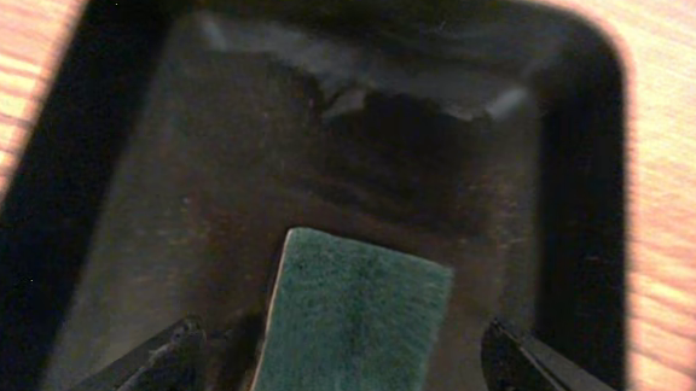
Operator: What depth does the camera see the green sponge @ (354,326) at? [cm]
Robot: From where the picture was taken, the green sponge @ (354,326) is about 14.7 cm away.
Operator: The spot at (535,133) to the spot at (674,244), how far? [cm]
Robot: The spot at (674,244) lies at a distance from the spot at (535,133) of about 7.9 cm.
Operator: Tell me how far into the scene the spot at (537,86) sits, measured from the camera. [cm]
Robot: From the lens, the spot at (537,86) is about 17.7 cm away.
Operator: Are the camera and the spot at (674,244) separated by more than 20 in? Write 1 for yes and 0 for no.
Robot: 0
